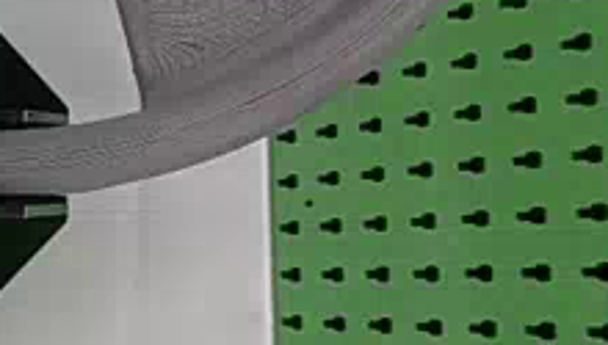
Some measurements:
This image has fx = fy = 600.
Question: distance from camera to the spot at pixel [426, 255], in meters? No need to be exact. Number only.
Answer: 0.57

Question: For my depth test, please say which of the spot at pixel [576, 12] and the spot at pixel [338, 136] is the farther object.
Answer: spot at pixel [338, 136]

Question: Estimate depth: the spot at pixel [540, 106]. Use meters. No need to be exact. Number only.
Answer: 0.54

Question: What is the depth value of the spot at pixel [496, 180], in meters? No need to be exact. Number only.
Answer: 0.55

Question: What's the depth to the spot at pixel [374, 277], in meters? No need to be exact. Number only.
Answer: 0.60

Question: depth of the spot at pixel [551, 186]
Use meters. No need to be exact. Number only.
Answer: 0.53

